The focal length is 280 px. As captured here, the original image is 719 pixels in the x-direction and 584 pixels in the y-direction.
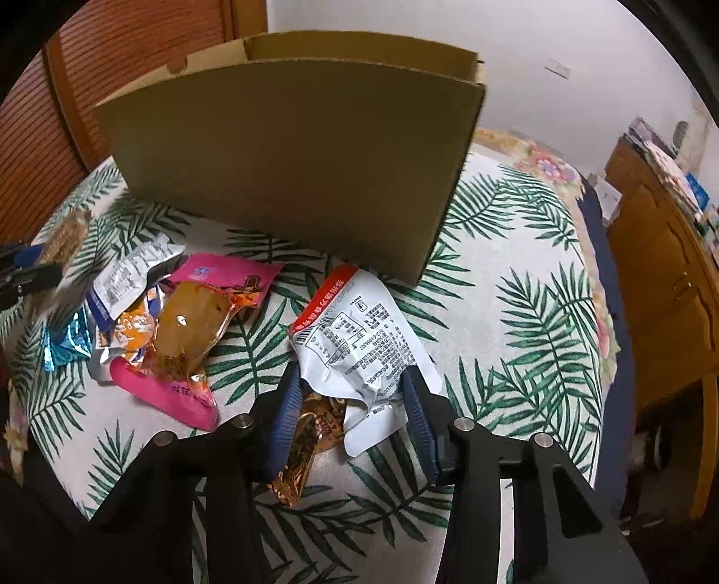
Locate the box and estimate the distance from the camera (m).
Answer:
[292, 170], 0.127 m

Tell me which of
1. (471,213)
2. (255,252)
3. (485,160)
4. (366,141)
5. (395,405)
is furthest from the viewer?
(485,160)

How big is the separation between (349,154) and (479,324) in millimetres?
122

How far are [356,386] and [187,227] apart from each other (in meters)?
0.19

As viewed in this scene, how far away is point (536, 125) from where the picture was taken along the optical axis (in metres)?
1.27

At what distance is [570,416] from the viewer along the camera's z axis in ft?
0.41

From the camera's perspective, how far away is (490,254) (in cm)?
18.8

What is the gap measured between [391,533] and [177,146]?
253 millimetres

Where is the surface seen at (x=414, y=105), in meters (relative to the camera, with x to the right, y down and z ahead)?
(0.022, -0.068, 0.079)

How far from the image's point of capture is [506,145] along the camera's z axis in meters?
0.83

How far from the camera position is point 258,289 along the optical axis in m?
0.16

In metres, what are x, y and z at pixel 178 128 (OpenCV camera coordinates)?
(-0.105, -0.102, 0.119)

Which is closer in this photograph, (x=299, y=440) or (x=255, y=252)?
(x=299, y=440)

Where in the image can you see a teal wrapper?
(68, 341)

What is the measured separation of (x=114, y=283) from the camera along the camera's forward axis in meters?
0.14

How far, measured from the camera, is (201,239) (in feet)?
0.61

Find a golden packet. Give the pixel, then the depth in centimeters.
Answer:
(310, 431), 11.2 centimeters

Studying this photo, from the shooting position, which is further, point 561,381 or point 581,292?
point 581,292

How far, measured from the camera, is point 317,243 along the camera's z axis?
0.17 m

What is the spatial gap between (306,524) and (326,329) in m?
0.10
